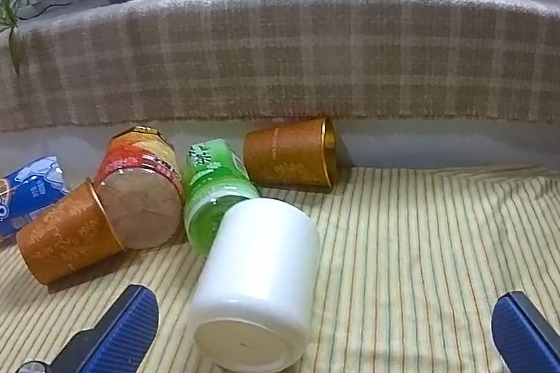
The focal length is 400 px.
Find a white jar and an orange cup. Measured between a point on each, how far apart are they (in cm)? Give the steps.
White jar: at (254, 294), depth ≈ 20.6 cm
Orange cup: at (73, 235), depth ≈ 27.6 cm
Gap across the image ≈ 16.4 cm
Depth gap = 27.6 - 20.6 = 7.0 cm
Distance = √(gap across the image² + depth gap²) = √(16.4² + 7.0²) = 17.8 cm
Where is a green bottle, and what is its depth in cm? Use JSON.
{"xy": [214, 175], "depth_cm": 31.8}
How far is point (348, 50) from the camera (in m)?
0.382
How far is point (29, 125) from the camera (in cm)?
43.4
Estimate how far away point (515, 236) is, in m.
0.327
